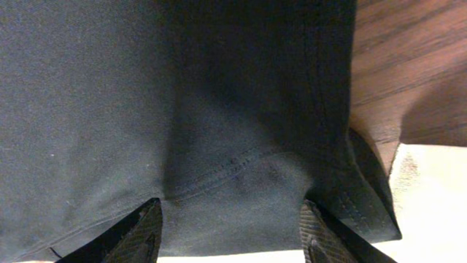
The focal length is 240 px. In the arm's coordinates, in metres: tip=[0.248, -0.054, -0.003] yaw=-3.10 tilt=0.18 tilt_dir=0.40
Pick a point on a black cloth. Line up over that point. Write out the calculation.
Black cloth: at (174, 98)
Going straight down, the gripper lands at: (233, 207)
Error right in the picture: about -0.022 m
Error up in the picture: about 0.046 m
Picture right, in the arm's axes = (cos(yaw), sin(yaw)) = (cos(-3.10), sin(-3.10)) = (-0.999, -0.042)
Picture up, in the arm's axes = (-sin(yaw), cos(yaw)) = (0.042, -0.999)
Move = error right * picture right + error up * picture up = -0.022 * (-0.999, -0.042) + 0.046 * (0.042, -0.999) = (0.024, -0.045) m
Goal = tip + move = (0.248, -0.054) + (0.024, -0.045) = (0.272, -0.099) m
Length of the move = sqrt(0.024^2 + (-0.045)^2) = 0.051 m
Lined up before the move (within 0.02 m)? 0.051 >= 0.02, so no
